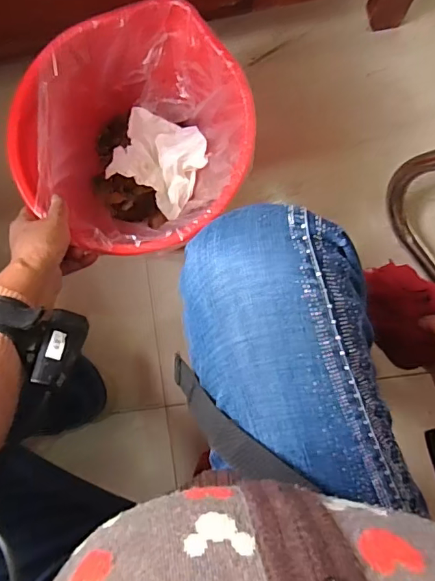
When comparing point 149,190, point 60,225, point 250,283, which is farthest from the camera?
point 149,190

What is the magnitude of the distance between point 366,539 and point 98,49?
53.9 centimetres

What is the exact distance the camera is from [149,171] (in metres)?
0.662

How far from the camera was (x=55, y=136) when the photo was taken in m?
0.534

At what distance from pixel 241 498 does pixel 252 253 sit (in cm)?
14.7

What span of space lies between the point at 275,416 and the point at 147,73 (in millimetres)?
457

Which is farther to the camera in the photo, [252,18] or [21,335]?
[252,18]

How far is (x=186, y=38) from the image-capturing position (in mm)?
549

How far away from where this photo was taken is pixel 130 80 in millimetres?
630

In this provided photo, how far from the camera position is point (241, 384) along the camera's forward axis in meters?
0.348

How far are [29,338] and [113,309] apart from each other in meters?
0.443

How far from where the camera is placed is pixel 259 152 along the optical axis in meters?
0.835

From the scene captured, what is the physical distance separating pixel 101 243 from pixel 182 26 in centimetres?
27.0

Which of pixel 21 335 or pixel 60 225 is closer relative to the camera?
pixel 21 335

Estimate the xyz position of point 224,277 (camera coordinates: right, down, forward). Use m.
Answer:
(0.003, -0.010, 0.327)

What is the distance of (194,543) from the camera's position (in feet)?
0.738

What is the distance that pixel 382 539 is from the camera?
0.236 metres

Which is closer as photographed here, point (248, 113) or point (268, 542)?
point (268, 542)

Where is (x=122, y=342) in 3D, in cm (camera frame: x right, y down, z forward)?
(-15.9, 8.3, 79.2)

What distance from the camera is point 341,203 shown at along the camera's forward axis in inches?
32.47

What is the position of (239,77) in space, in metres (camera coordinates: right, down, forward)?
(0.023, -0.232, 0.516)

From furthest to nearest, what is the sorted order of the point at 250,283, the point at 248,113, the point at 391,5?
the point at 391,5 → the point at 248,113 → the point at 250,283

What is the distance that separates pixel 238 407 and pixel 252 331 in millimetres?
66
